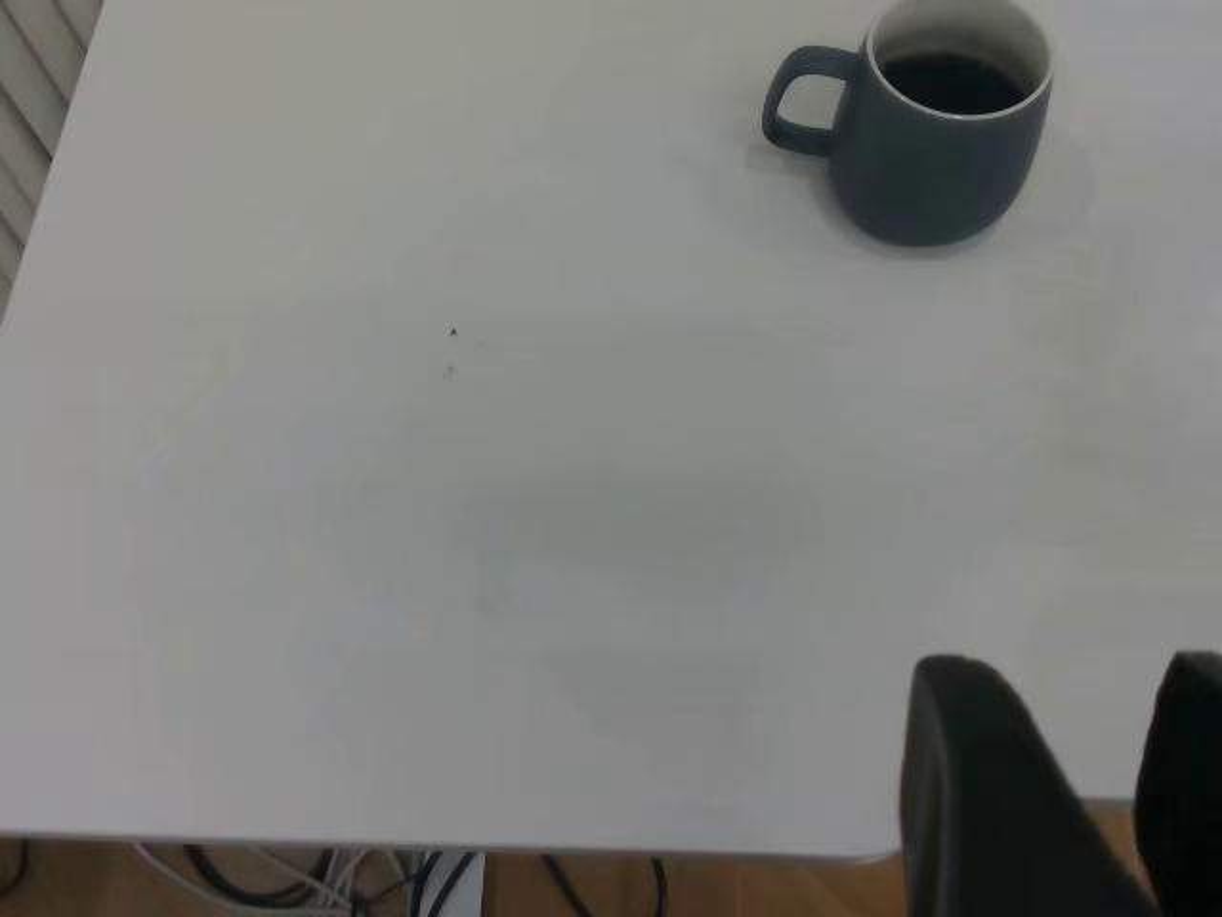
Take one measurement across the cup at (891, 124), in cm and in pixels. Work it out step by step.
Actual size ≈ 13.6 cm
Edge pixels: (762, 124), (1043, 124)
Apparent size = 1043 - 762 = 281 px
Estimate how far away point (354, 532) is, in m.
0.517
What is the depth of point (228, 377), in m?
0.553
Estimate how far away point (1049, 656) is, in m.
0.482
